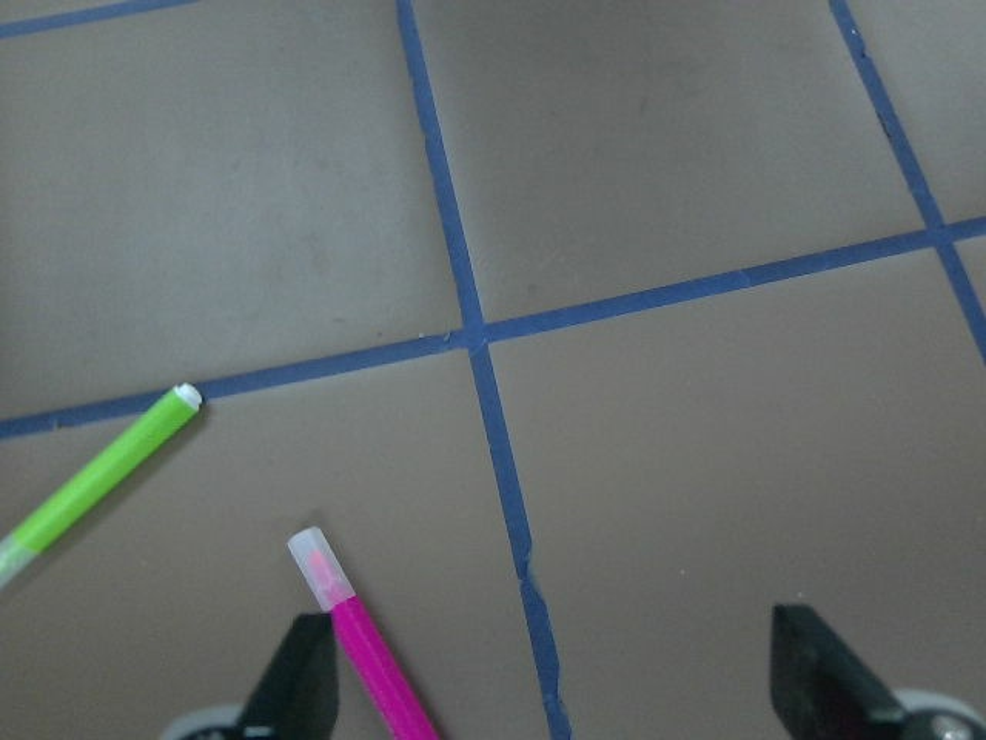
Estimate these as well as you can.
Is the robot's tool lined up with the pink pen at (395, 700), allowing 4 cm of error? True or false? false
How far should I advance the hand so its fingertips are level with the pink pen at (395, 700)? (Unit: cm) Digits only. 12.6
